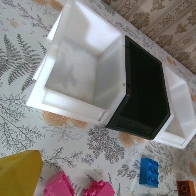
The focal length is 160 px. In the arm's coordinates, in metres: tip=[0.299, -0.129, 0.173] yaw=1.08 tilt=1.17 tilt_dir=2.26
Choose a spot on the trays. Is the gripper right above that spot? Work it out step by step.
Trays: at (79, 69)
Where the gripper would land: (35, 179)
Error right in the image ≈ 0.028 m
Error up in the image ≈ 0.189 m
Image right, in the arm's axes = (cos(yaw), sin(yaw)) = (cos(1.08), sin(1.08)) = (0.471, 0.882)
Image up, in the arm's axes = (-sin(yaw), cos(yaw)) = (-0.882, 0.471)
Move = error right · image right + error up · image up = 0.028 · (0.471, 0.882) + 0.189 · (-0.882, 0.471) = (-0.154, 0.114) m
Goal = tip + move = (0.299, -0.129) + (-0.154, 0.114) = (0.145, -0.015) m
Distance to move = √((-0.154)² + 0.114²) = 0.192 m
Lined up (within 0.02 m)? 0.192 ≥ 0.02, so no
